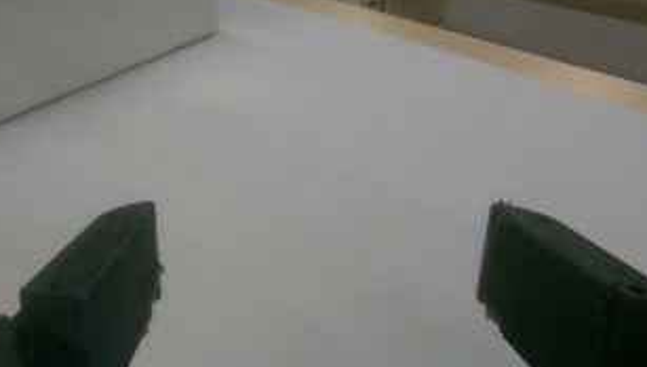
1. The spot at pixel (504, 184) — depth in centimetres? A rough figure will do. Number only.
29
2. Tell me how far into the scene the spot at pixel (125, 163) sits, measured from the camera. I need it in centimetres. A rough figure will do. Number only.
29
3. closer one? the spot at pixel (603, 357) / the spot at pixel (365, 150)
spot at pixel (603, 357)
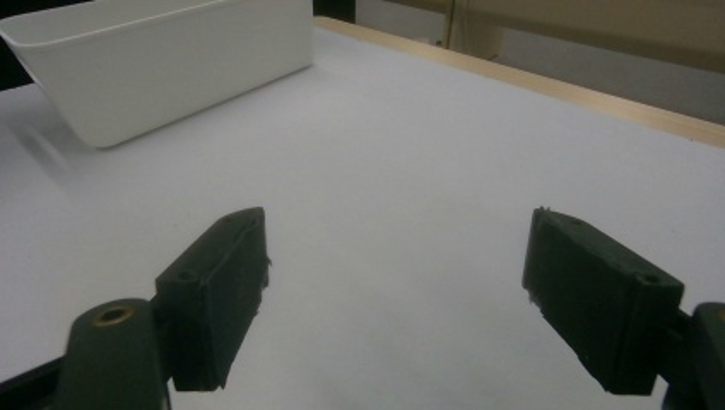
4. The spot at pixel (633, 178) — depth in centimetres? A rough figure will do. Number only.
28
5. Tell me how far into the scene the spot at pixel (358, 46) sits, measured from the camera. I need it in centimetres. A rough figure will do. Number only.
49
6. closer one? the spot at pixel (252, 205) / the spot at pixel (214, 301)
spot at pixel (214, 301)
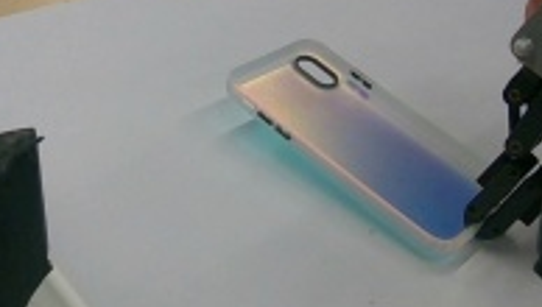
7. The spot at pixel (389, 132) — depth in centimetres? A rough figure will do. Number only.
33
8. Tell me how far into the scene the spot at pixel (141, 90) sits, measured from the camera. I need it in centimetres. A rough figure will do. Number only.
37
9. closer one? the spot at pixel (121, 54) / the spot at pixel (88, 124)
spot at pixel (88, 124)
